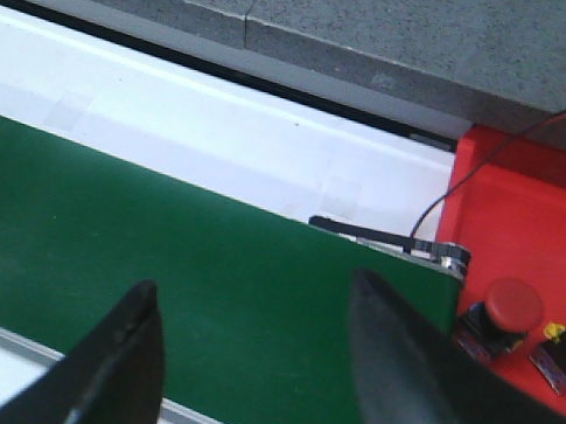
- Would pulling the red tray located at (538, 217) to the right bring it closer to the centre of the photo?
- no
- If someone blew on the red tray located at (538, 217) from the side facing the middle of the photo, which way would it drift in the image, right or left?
- right
- Which side of centre, left or right, is the only one the red button located at (512, 301) is absent from?
- left
